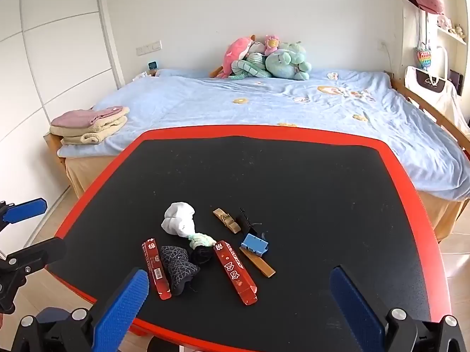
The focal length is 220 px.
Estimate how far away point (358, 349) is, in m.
0.178
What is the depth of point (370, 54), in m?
1.050
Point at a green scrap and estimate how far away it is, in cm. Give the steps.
Pixel: (202, 240)
Opposite edges: (190, 242), (212, 238)
Size in pixels = √((212 − 190)² + (242 − 238)²) = 22 px
Physical size ≈ 3.1 cm
Depth = focal length × physical size ÷ size in pixels = 220 × 3.1 ÷ 22 = 31.0 cm
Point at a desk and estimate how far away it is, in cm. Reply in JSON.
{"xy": [308, 190], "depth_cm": 36.2}
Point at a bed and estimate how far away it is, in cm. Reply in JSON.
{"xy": [273, 96], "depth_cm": 92.7}
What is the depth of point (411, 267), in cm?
23.2
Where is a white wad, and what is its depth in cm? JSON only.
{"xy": [179, 219], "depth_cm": 30.1}
